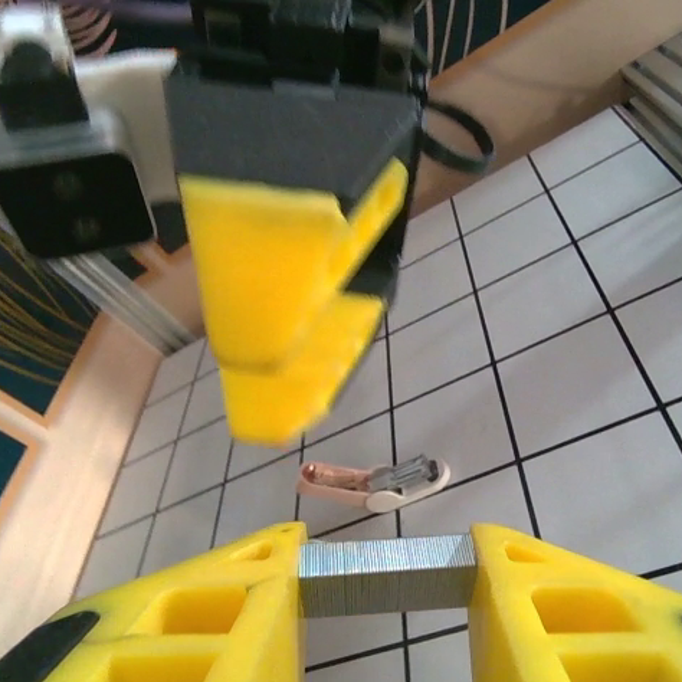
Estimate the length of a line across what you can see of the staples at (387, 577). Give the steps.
Actual size: about 1.1 cm
Edges: (386, 540), (389, 612)
Apparent size = sqrt((389 - 386)^2 + (612 - 540)^2) = 72 px
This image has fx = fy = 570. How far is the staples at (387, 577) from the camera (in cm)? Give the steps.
Distance from the camera = focal length * actual size / apparent size = 570 * 1.1 / 72 = 8.7 cm
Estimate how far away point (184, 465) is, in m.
0.641
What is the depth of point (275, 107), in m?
0.129
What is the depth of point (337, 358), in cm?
16.8
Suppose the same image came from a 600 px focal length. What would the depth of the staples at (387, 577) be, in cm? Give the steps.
Distance from the camera = focal length * actual size / apparent size = 600 * 1.1 / 72 = 9.2 cm
